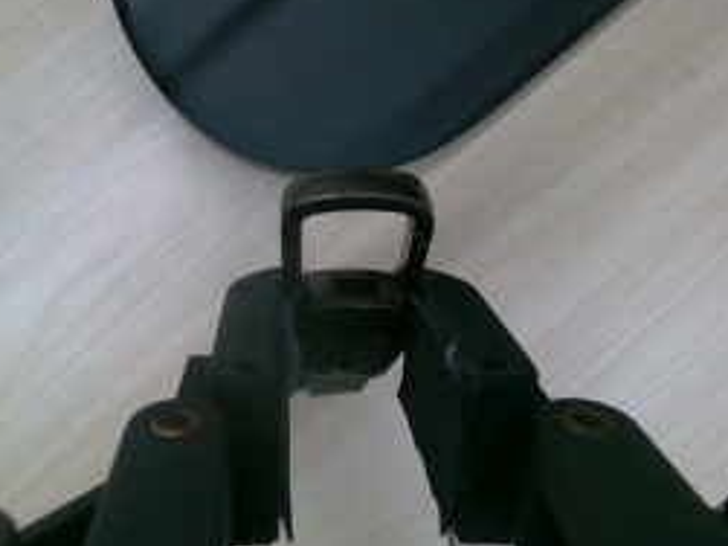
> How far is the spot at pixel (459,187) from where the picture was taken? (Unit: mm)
252 mm
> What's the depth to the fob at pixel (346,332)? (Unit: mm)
110 mm
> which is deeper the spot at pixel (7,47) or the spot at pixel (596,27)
the spot at pixel (596,27)
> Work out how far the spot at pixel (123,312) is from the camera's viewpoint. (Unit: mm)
231 mm
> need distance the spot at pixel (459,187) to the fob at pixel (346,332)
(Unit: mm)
154 mm
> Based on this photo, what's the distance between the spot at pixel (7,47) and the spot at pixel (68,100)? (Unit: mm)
28 mm
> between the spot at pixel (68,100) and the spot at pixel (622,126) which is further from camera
the spot at pixel (622,126)
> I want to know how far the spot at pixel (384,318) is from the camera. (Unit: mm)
107 mm
